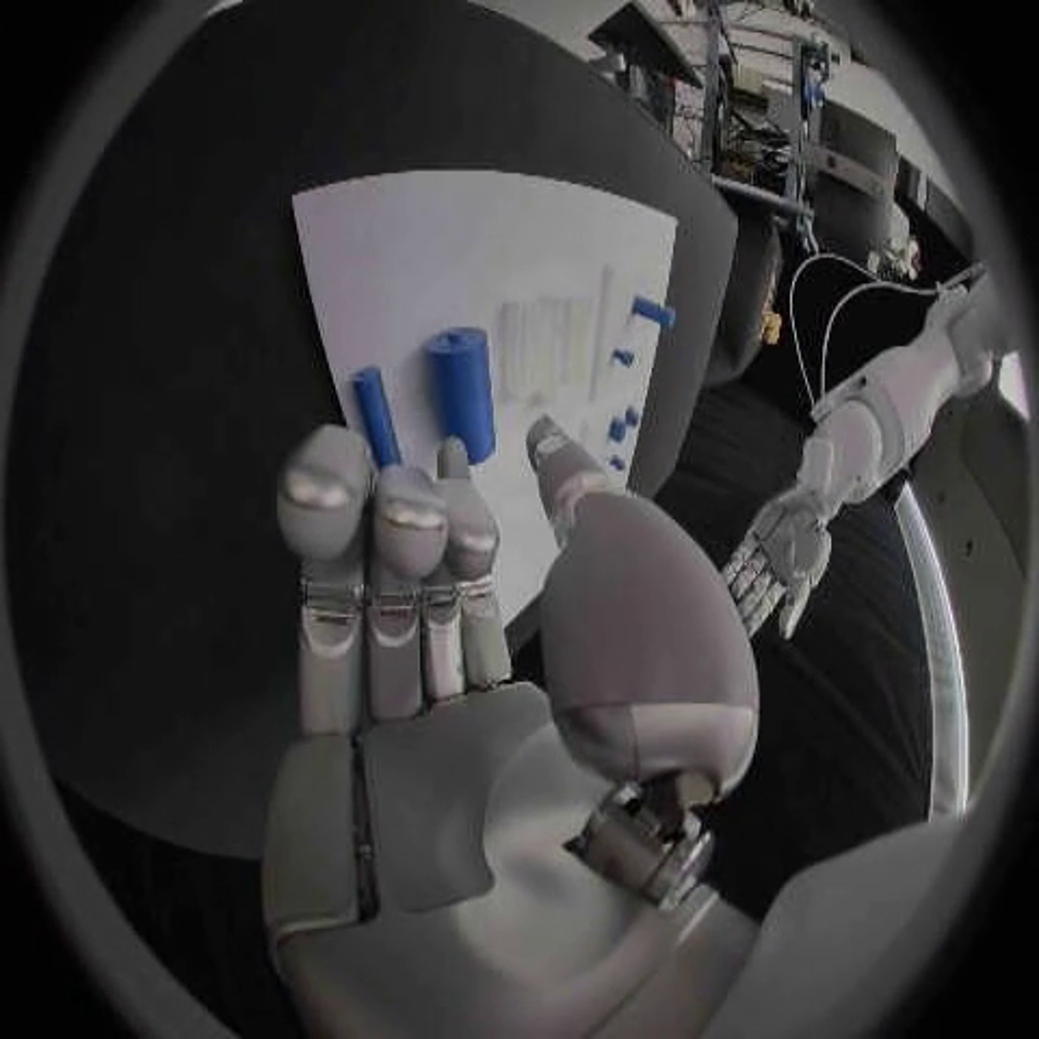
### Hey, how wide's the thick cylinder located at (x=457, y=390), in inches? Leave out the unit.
1.2

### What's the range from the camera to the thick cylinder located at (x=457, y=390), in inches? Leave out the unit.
5.5

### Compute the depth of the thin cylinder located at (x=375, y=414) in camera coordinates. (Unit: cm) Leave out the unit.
12.8

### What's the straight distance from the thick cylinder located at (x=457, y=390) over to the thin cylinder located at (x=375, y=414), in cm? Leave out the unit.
4.2

